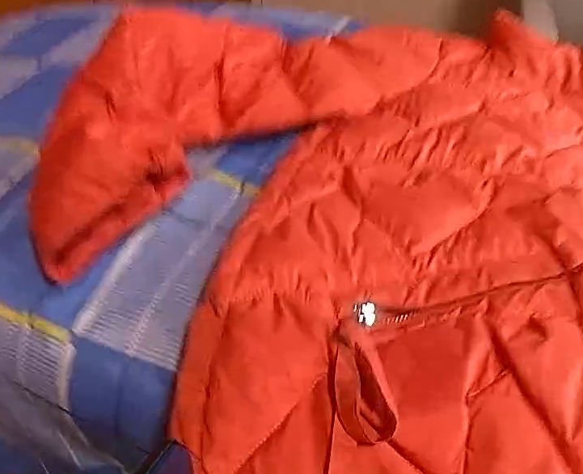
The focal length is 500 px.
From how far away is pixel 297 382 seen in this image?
0.675 ft

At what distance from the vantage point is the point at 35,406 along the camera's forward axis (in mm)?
281

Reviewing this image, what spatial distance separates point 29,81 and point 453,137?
0.491 meters

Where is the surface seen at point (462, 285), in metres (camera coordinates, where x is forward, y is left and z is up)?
(0.253, -0.091, -0.025)

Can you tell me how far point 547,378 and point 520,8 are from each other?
3.049ft

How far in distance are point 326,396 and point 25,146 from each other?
386 millimetres

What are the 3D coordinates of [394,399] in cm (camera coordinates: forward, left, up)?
(19.8, -4.2, -6.8)

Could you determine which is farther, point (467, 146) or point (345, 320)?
point (467, 146)

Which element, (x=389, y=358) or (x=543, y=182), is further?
(x=543, y=182)

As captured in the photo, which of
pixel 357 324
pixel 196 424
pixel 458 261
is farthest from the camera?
pixel 458 261

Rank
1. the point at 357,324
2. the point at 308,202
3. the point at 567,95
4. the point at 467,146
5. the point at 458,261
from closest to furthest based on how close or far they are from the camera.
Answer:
the point at 357,324
the point at 458,261
the point at 308,202
the point at 467,146
the point at 567,95

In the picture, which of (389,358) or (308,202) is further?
(308,202)

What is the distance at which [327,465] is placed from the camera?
17.9cm

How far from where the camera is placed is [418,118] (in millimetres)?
378

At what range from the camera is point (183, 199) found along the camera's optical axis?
35.4 cm

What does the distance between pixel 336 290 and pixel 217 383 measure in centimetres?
8.0

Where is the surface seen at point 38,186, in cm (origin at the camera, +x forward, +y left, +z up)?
(29.0, 16.4, 3.6)

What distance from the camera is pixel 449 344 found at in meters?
0.215

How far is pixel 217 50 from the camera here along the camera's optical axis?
0.431m

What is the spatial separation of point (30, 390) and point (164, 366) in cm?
10.5

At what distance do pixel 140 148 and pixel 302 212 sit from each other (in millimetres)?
107

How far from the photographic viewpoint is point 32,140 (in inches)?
16.94

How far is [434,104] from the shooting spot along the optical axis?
1.284 ft
